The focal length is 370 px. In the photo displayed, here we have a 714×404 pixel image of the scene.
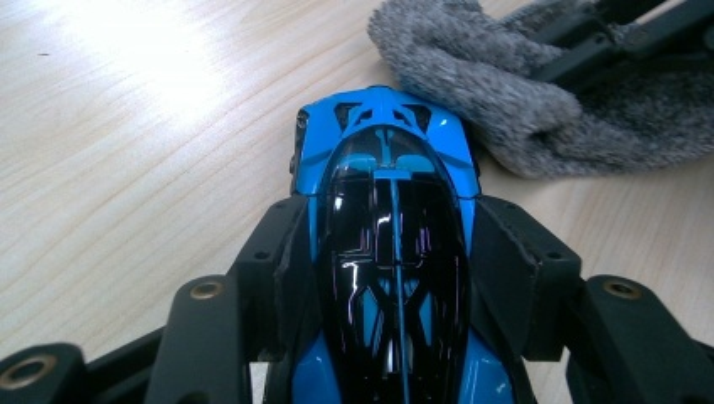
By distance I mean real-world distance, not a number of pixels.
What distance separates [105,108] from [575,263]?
0.626ft

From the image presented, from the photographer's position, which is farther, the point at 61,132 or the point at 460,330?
the point at 61,132

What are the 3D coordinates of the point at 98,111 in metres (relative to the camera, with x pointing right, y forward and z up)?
(-0.117, 0.164, 0.041)

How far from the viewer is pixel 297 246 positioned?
8.1cm

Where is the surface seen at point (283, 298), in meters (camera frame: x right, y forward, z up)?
(-0.014, 0.071, -0.019)

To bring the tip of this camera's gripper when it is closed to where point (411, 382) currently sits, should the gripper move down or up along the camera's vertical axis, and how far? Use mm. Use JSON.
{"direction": "down", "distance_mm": 29}

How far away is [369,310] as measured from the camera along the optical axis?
0.079 meters

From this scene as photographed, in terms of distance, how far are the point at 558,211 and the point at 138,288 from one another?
0.162m

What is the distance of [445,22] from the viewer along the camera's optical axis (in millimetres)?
149

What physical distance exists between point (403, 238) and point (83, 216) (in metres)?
0.125

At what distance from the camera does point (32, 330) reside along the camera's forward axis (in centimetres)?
11.5

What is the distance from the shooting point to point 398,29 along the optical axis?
0.501 feet

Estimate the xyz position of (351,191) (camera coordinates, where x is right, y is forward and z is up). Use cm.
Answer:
(-0.2, 9.3, 0.3)

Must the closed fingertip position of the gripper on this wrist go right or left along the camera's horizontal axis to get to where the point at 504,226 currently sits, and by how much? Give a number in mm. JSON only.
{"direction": "right", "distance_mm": 23}

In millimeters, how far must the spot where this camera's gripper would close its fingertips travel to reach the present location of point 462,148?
35

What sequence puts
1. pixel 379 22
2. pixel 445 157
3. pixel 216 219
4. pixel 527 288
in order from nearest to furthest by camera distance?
pixel 527 288 < pixel 445 157 < pixel 216 219 < pixel 379 22

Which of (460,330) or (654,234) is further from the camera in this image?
(654,234)

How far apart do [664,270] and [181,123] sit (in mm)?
207

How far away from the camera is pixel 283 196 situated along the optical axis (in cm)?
14.7

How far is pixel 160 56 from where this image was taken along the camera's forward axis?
185 mm

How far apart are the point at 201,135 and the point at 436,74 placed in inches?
4.05

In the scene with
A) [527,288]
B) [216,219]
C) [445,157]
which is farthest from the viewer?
[216,219]

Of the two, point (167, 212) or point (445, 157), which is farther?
point (167, 212)

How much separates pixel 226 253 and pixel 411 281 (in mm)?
78

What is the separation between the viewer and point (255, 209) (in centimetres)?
14.3

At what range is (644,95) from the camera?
0.152 m

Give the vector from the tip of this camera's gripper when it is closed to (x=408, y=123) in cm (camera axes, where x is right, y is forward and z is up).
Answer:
(0.8, 1.4, 3.5)
